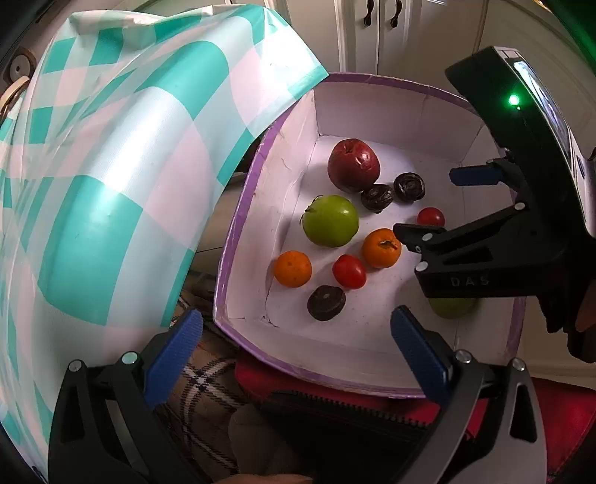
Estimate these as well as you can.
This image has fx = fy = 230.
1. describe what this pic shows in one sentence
A white box with a purple rim holds assorted fruit-like items in red, green, orange and dark brown, with black gripper parts around it and a teal and white checked sheet on the left.
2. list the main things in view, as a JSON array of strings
["white box with purple rim", "dark red apple", "green round fruits", "small orange fruits", "small red tomato-like items", "dark brown wrinkled items", "teal and white checked sheet", "black gripper with blue pads", "black device with green light", "plaid fabric", "red fabric", "cabinet doors"]
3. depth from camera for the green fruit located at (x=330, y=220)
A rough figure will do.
9 inches
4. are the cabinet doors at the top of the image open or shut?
Shut
